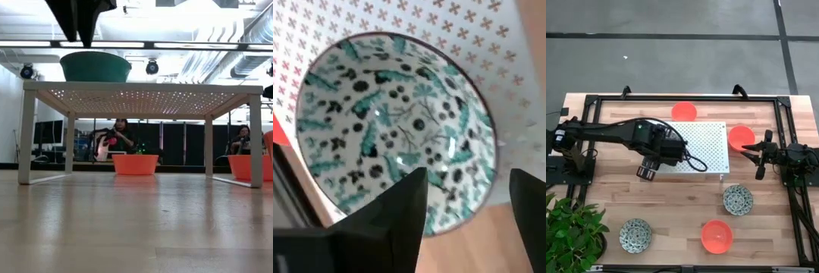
Which is nearer to us in this shot, the spot at pixel (449, 149) or the spot at pixel (316, 60)?
Answer: the spot at pixel (316, 60)
Which is nearer to us in this shot, the spot at pixel (280, 70) or the spot at pixel (302, 190)?
Answer: the spot at pixel (280, 70)
How far off is the speckled bowl at (396, 133) from whoever took this picture?
Answer: 7.3 in
In three-dimensional space, how far apart are the spot at pixel (406, 147) and the speckled bowl at (396, 133)?
Answer: 0.5 in
Distance of the spot at pixel (430, 22) from the lens?
Answer: 6.6 in
Given 3.3 in, is the spot at pixel (348, 144) nearer the camera than that?
Answer: no
